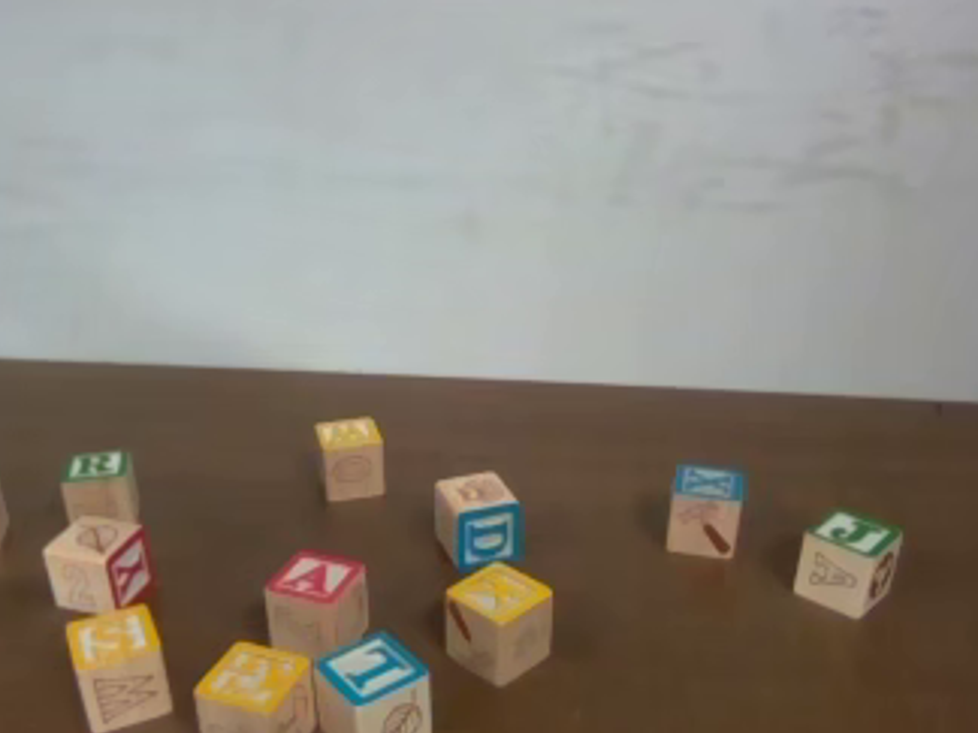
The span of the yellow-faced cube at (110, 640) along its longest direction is 41 mm.
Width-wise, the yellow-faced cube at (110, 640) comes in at 29 mm.
